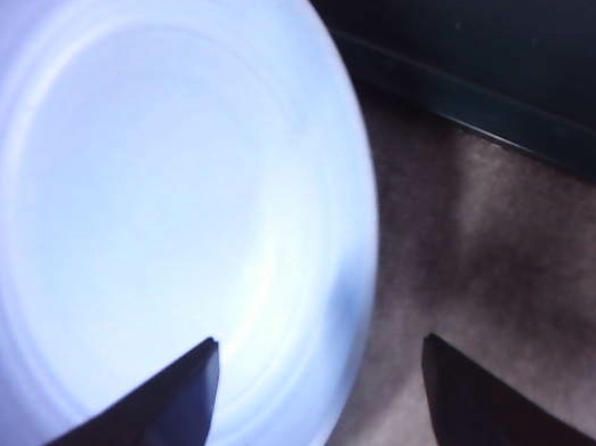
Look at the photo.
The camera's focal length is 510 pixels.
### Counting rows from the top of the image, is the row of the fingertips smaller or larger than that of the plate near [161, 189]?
The row number is larger for the fingertips.

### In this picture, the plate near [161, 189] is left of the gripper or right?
Left for the plate near [161, 189].

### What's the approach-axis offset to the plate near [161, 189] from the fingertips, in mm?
66 mm more.

